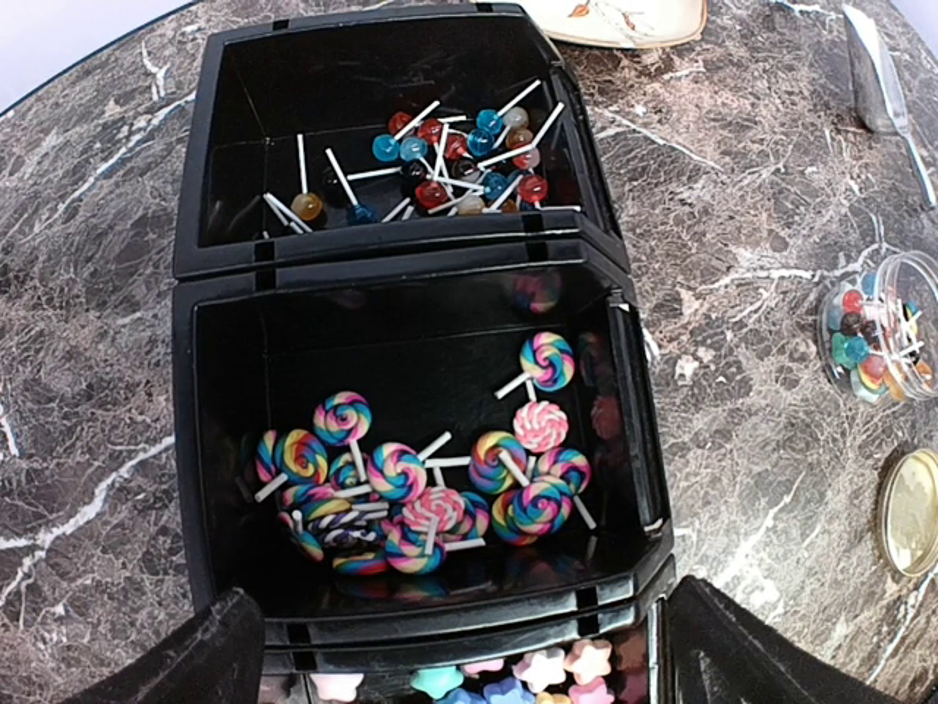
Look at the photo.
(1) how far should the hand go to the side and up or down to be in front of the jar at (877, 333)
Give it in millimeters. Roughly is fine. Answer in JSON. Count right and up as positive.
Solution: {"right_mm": 235, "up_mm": 10}
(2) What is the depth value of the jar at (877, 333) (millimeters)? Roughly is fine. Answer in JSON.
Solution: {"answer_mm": 217}
